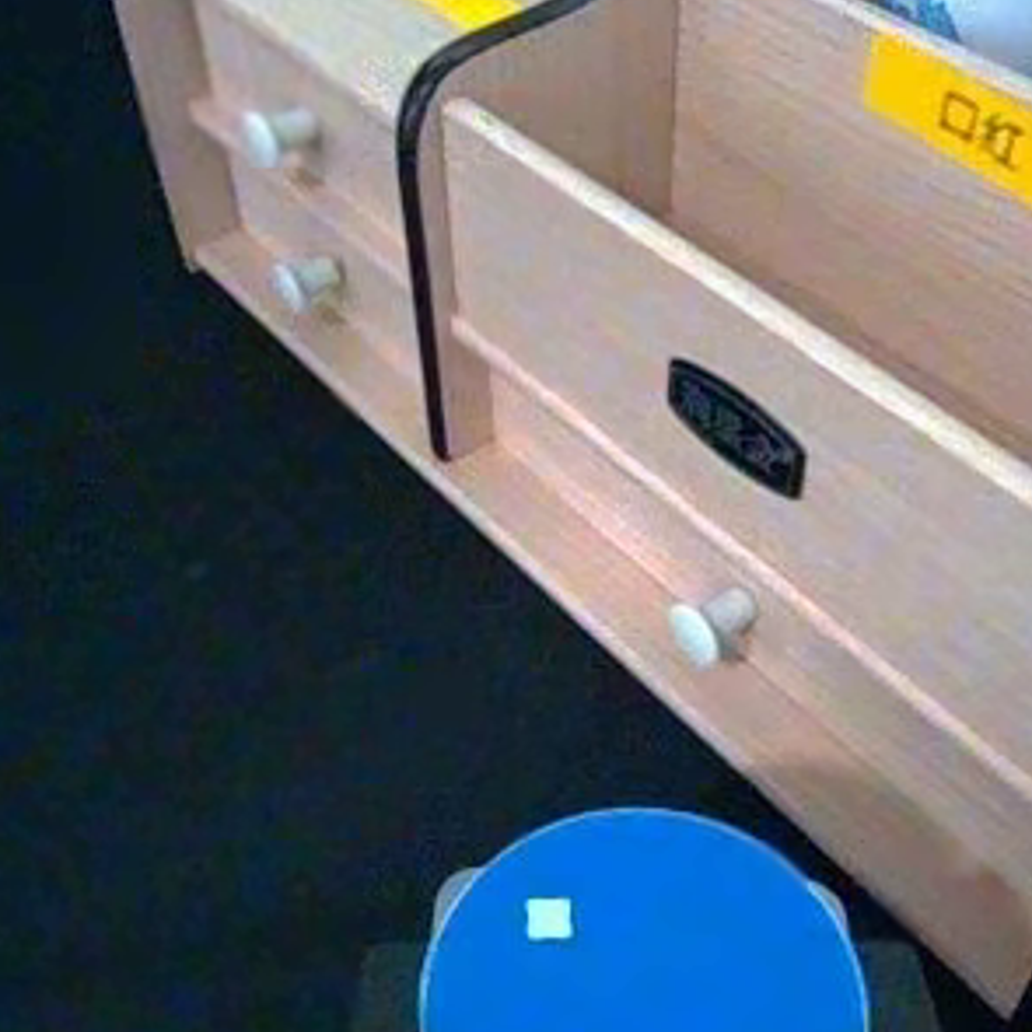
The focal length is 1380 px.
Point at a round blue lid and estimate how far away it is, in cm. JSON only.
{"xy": [641, 988], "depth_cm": 14.6}
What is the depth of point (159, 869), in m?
0.242
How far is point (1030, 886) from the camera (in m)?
0.215
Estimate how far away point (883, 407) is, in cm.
18.5
